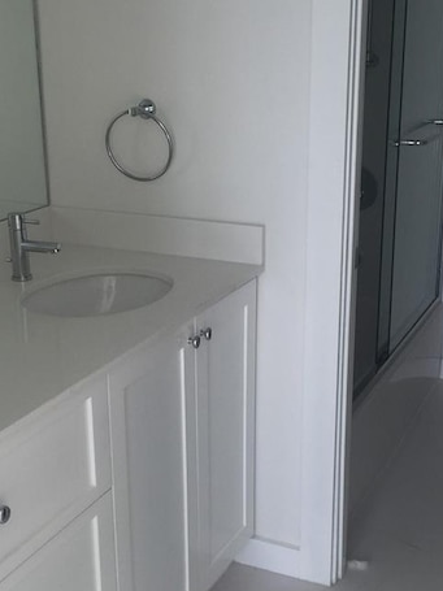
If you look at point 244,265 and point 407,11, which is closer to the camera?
point 244,265

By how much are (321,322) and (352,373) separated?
31 centimetres

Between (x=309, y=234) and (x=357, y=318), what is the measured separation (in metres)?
0.73

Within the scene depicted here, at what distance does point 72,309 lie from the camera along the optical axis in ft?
7.42

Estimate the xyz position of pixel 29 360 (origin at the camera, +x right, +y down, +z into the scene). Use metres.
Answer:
(-0.35, 0.12, 1.71)

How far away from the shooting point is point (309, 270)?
227 centimetres

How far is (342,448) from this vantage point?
7.86 ft

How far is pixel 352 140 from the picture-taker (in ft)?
7.11

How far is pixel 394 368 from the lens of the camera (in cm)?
319

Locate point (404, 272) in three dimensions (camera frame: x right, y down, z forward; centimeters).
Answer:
(66, -8, 340)

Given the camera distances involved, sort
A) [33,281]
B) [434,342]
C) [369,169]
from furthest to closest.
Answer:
[434,342] → [369,169] → [33,281]

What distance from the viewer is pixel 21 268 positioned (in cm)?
218

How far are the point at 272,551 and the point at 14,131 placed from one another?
1.30m

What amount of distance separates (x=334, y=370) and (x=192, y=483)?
470 mm

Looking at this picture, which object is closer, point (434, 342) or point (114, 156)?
point (114, 156)

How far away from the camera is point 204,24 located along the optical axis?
7.31ft

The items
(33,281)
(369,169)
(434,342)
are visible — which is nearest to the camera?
(33,281)

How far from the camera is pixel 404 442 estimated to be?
3.31m

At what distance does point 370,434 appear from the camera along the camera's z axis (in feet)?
9.71

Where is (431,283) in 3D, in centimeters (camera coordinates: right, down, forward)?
(83, -4, 373)

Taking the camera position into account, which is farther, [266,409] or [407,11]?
[407,11]

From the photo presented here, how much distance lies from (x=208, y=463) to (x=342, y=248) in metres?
0.60

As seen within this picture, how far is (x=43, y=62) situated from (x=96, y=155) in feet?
0.89
